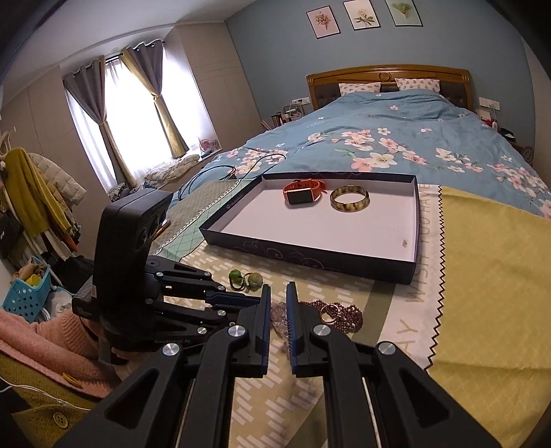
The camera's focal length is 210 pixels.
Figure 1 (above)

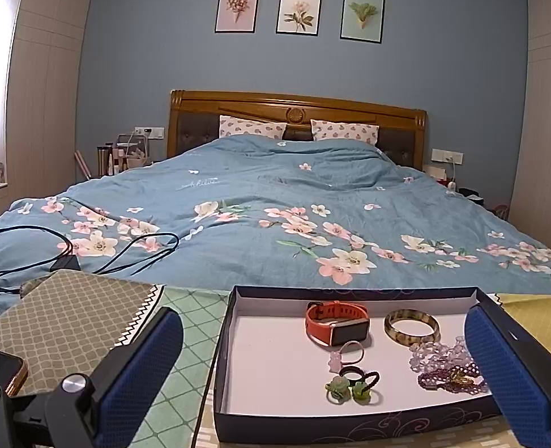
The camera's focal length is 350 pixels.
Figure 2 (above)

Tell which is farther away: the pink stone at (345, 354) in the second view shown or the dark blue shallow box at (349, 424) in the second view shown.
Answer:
The pink stone.
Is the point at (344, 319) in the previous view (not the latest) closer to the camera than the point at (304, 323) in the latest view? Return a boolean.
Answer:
True
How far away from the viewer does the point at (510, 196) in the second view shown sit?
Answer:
235.2 centimetres.
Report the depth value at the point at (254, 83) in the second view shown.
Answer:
232.0 centimetres.
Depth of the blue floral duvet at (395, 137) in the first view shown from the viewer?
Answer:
70.6 centimetres.
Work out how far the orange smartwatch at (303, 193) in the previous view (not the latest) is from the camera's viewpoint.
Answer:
33.1 centimetres.
